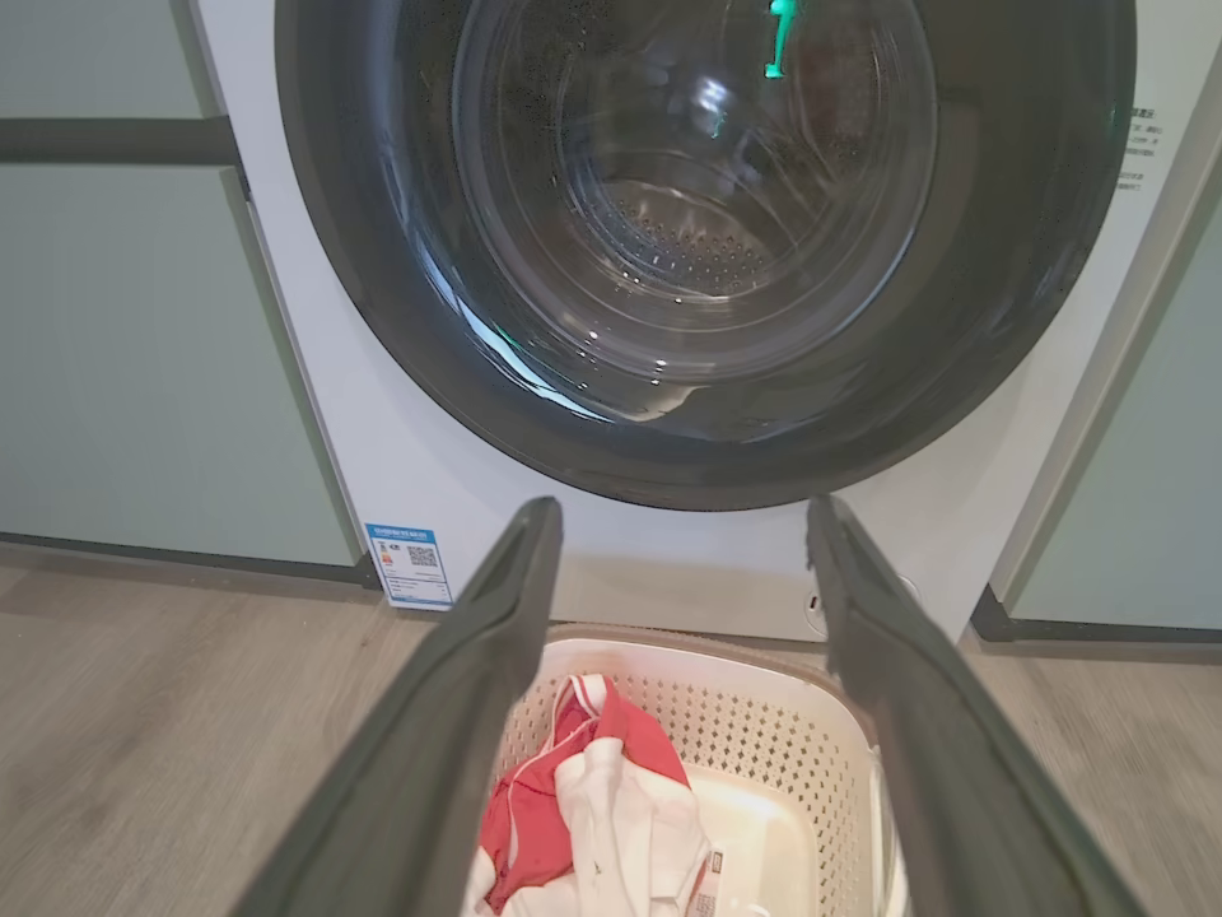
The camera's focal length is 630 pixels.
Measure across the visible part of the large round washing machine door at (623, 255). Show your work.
True span: about 47.3 cm
Edge pixels: (327, 255), (1088, 255)
Span in pixels = 1088 - 327 = 761 px
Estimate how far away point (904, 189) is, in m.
0.403
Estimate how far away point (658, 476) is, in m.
0.490
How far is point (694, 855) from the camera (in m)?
0.442
